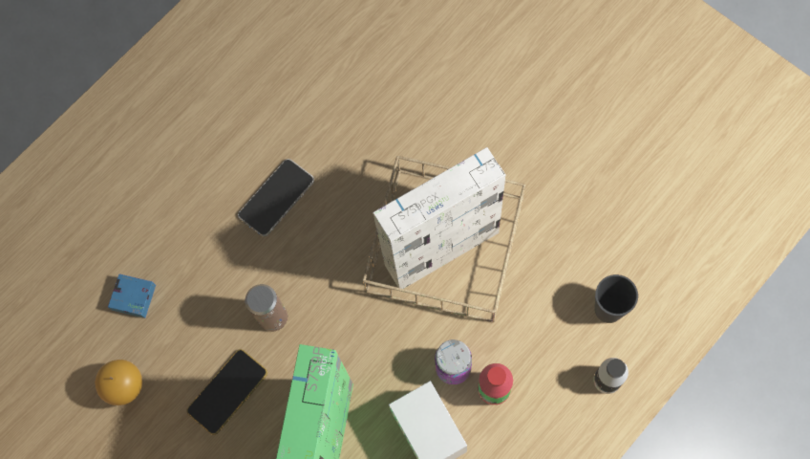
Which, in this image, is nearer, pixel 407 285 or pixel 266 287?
pixel 266 287

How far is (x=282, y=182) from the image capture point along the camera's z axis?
6.614 feet

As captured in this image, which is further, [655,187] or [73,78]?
[73,78]

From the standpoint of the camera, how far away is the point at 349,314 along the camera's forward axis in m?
1.942

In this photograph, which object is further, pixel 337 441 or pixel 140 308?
pixel 140 308

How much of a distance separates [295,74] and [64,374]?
0.695 meters

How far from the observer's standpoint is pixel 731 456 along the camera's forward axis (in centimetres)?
272.2

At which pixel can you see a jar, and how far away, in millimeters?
(453,361), 1809 millimeters

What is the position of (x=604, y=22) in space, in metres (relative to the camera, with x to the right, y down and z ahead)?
(0.381, -0.395, 2.095)

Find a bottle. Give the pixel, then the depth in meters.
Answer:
(610, 375), 1.777 meters

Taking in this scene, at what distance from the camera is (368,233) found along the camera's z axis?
1986 mm

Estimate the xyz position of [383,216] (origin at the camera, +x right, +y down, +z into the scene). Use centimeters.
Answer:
(-3.3, -2.0, 168.1)

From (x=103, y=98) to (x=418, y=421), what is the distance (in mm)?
878

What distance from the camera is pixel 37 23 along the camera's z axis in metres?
3.186

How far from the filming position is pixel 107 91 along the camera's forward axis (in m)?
2.098

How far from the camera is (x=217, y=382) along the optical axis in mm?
1907

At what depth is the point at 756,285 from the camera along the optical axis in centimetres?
192.5

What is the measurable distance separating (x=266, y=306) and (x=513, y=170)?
0.527 metres

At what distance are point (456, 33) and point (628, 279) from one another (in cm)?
59.8
